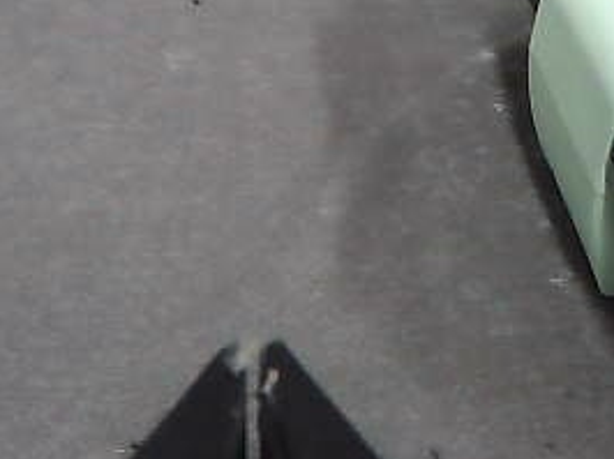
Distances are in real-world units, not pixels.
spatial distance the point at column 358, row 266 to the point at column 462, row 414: 60mm.
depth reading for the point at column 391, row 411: 271mm.
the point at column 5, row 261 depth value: 310mm.
